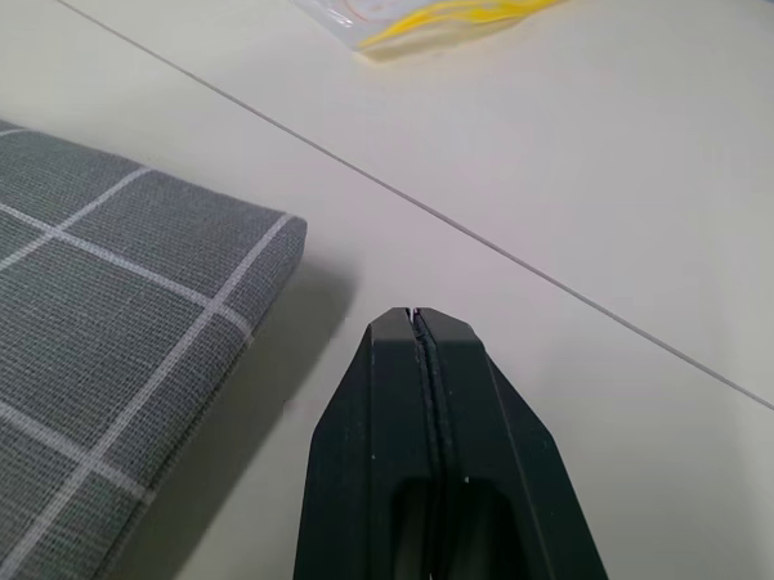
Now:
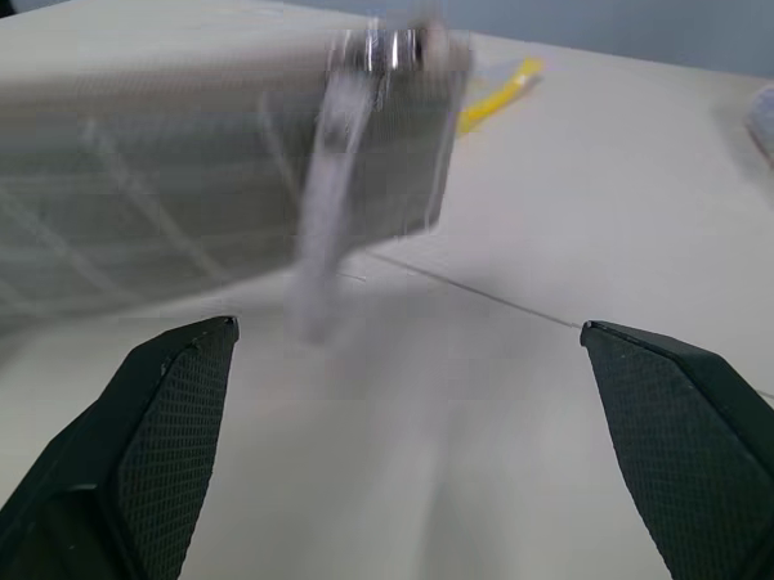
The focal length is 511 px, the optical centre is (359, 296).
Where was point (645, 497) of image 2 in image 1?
on the gripper
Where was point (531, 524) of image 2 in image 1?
out of view
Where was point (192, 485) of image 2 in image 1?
on the gripper
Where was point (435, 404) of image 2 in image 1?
hidden
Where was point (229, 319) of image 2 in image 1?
on the gripper
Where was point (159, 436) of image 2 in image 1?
on the gripper
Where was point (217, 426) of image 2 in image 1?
on the gripper
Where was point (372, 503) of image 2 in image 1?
out of view
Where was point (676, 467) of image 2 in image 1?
on the gripper
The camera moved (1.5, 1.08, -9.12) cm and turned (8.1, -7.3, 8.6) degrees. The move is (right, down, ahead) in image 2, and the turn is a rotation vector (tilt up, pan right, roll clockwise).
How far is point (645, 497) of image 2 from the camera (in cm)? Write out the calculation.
In image 1: it moves with the camera, so can't triangulate
Depth ~ 8.0 cm
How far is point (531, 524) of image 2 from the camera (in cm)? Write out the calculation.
In image 1: out of view, so can't triangulate
Depth ~ 16.5 cm
